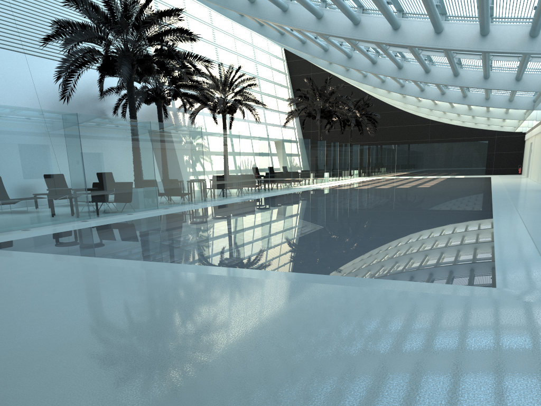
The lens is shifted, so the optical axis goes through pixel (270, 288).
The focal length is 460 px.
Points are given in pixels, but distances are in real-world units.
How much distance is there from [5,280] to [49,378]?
3271 millimetres

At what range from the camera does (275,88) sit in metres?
39.2

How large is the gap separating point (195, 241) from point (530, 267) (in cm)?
532

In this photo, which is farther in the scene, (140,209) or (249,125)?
(249,125)

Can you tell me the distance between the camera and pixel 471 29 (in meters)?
10.0

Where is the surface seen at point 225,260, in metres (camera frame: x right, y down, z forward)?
(-0.64, -0.41, 6.64)

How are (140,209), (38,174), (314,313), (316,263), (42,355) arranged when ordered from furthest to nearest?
(140,209)
(38,174)
(316,263)
(314,313)
(42,355)

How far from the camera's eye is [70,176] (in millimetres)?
11513

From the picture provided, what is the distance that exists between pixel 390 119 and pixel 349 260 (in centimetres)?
3765

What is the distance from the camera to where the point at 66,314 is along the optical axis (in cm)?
420

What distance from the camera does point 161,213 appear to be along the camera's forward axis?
13.7 meters

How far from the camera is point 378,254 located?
266 inches

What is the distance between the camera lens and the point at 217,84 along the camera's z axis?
24.9 m

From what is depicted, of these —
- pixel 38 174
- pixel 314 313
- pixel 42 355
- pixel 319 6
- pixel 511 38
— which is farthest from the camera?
pixel 319 6

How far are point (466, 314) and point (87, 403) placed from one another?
3010 mm

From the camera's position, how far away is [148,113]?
942 inches

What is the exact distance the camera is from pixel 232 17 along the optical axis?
60.1 feet

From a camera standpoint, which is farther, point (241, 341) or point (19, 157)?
point (19, 157)

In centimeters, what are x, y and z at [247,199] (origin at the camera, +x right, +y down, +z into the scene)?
(-91, -355, 1833)

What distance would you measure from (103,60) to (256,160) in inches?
312

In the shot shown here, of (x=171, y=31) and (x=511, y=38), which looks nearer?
(x=511, y=38)

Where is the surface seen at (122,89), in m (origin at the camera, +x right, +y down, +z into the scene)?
(-6.59, -8.84, 20.47)

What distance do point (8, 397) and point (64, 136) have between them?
10.2m
